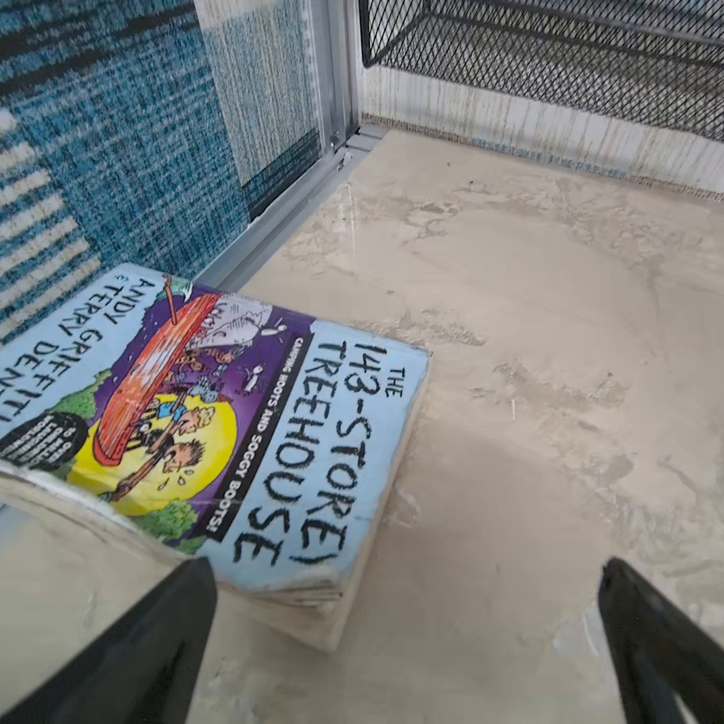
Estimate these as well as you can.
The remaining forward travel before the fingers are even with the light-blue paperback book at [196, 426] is 0.08 metres.
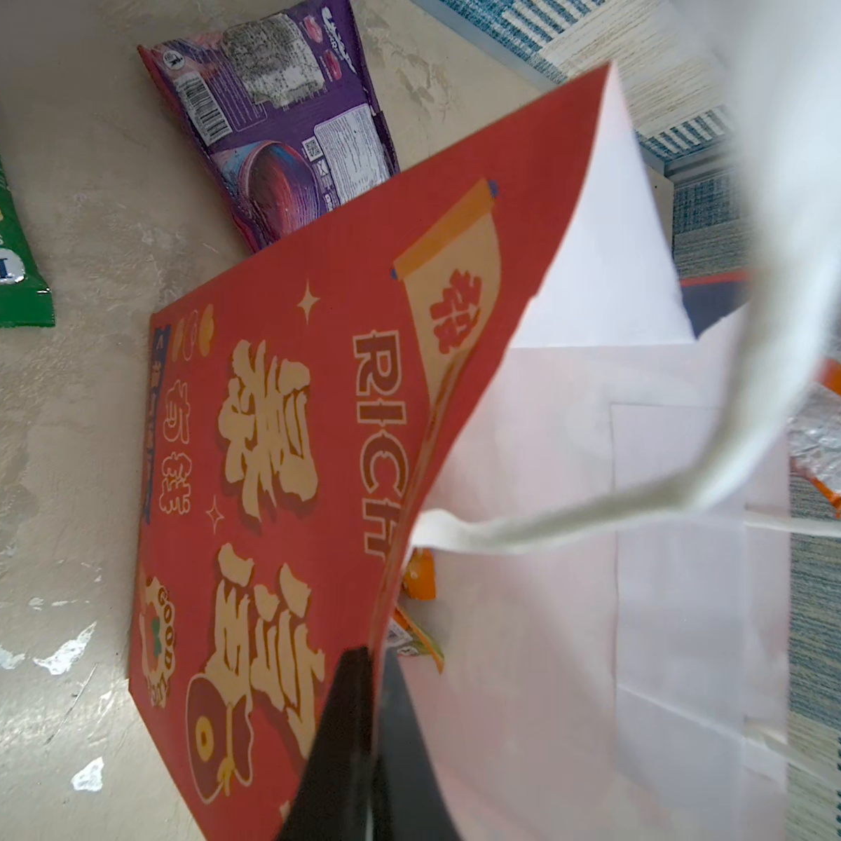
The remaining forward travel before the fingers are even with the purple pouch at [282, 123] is 0.29 metres.
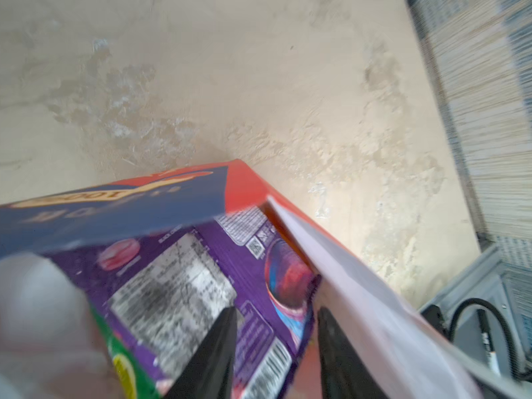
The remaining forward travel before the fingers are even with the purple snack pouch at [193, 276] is 0.03 metres.
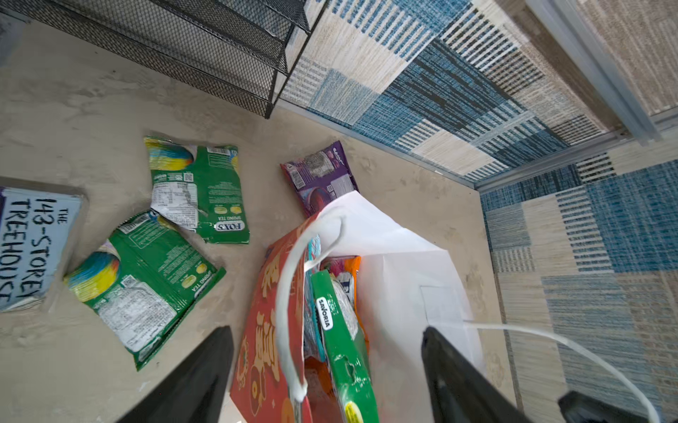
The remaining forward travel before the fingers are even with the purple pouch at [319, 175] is 0.39 metres.
